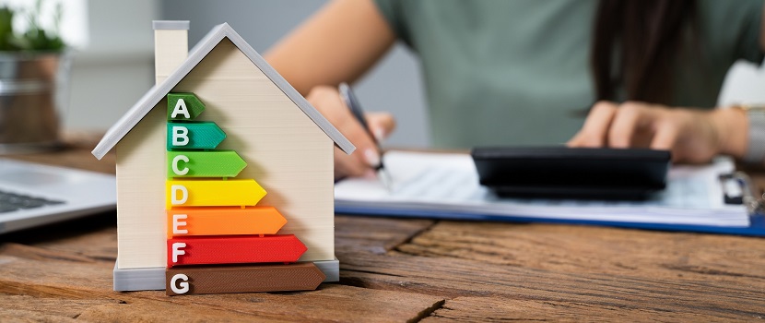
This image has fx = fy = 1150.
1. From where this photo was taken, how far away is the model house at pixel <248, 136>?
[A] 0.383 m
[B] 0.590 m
B
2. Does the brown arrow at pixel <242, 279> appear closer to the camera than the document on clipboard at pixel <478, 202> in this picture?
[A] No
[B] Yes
B
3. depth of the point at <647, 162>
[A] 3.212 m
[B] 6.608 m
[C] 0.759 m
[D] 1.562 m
C
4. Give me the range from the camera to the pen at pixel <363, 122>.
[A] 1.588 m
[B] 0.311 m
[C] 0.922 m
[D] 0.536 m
C
